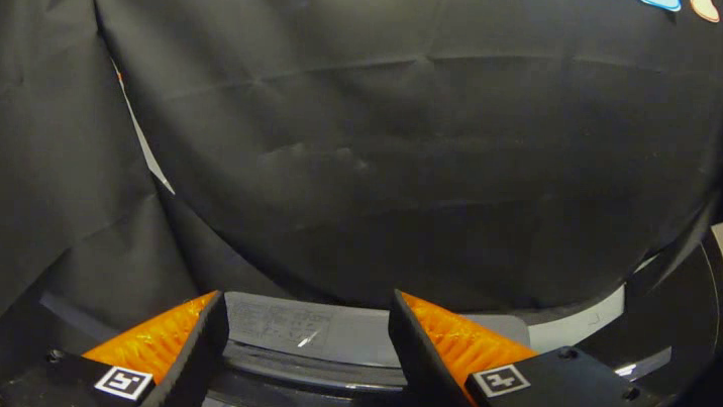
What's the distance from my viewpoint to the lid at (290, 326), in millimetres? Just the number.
344
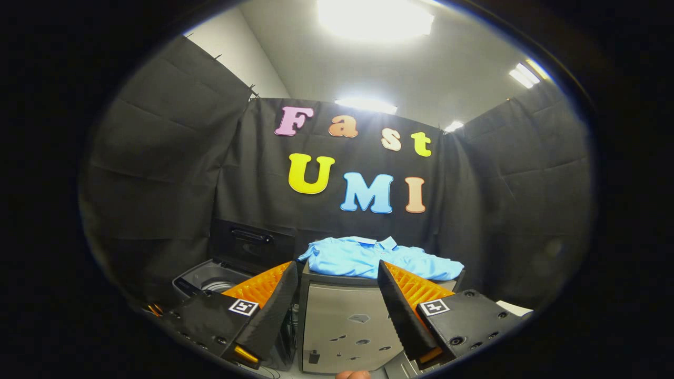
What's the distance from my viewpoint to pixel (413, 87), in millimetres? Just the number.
1855
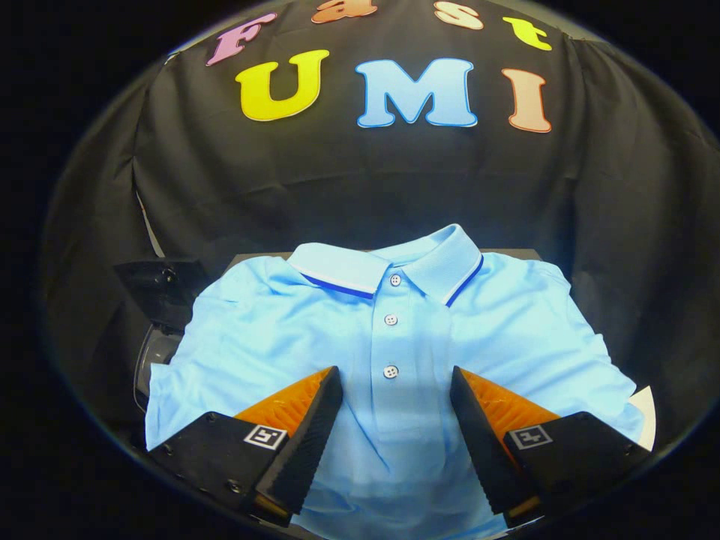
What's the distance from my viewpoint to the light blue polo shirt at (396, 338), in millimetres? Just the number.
183
